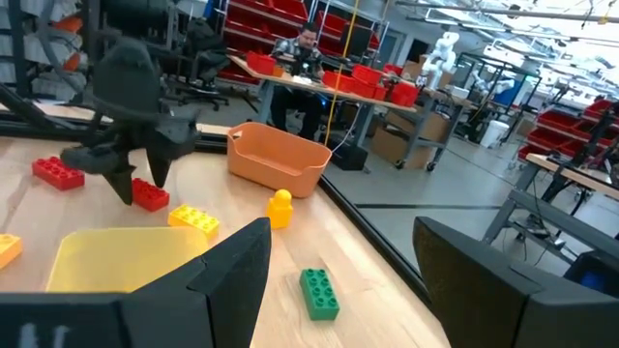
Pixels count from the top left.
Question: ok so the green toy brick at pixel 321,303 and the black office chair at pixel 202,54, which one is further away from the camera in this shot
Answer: I think the black office chair.

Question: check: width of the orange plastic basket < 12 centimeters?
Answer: no

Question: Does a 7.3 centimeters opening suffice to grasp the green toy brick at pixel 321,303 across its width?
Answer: yes

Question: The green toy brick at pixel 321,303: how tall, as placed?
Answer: I'd say 2.3 centimeters.

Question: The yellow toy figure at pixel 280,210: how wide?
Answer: Somewhere near 4.0 centimeters.

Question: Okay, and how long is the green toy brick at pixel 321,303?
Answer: Estimated 6.2 centimeters.

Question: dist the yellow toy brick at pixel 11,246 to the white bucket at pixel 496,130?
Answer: It comes to 581.4 centimeters.

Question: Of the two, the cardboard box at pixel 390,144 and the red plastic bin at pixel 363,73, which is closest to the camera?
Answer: The red plastic bin.

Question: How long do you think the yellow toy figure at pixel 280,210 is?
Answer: It's 5.9 centimeters long.

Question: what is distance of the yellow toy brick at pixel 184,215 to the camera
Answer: The depth is 41.9 centimeters.

